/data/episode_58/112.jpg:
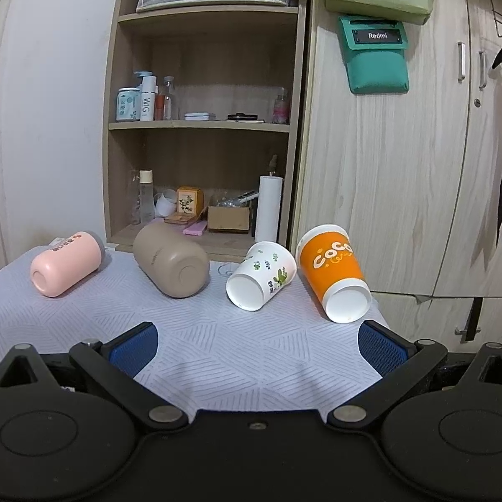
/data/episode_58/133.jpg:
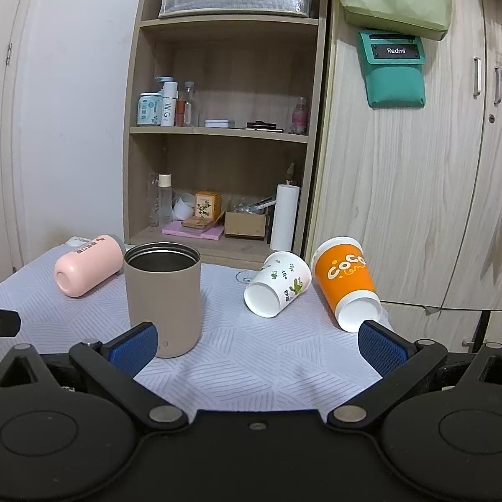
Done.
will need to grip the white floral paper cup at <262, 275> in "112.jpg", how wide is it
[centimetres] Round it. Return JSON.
{"value_cm": 6}
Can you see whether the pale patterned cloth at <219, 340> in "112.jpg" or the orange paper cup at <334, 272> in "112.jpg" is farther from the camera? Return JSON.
{"value": "orange paper cup"}
